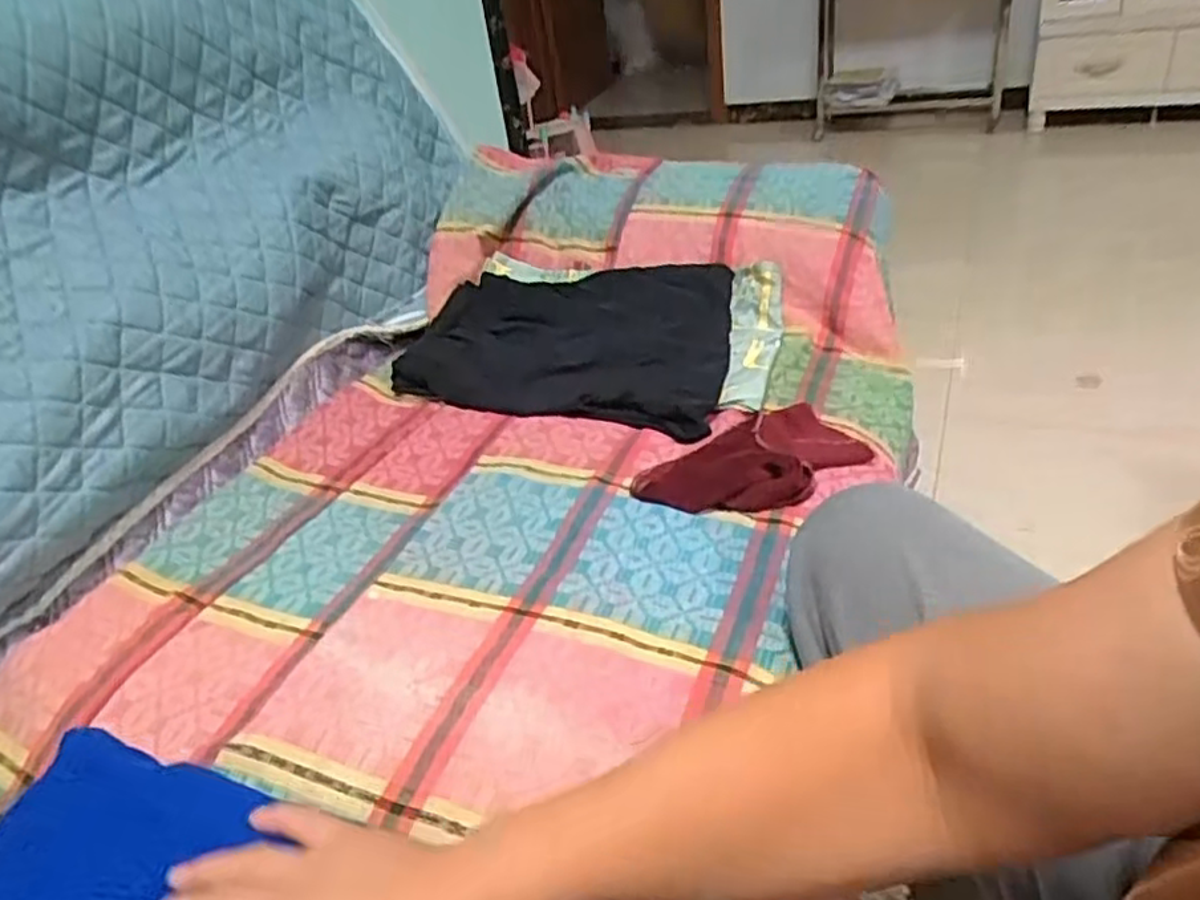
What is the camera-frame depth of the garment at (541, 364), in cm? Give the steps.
Edges: (395, 359), (717, 409)
True size across the line of sight ≈ 37.6 cm
Size in pixels = √((717 - 395)² + (409 - 359)²) = 326 px
Focal length ≈ 830 px
Depth = focal length × true size / size in pixels = 830 × 37.6 / 326 = 95.7 cm
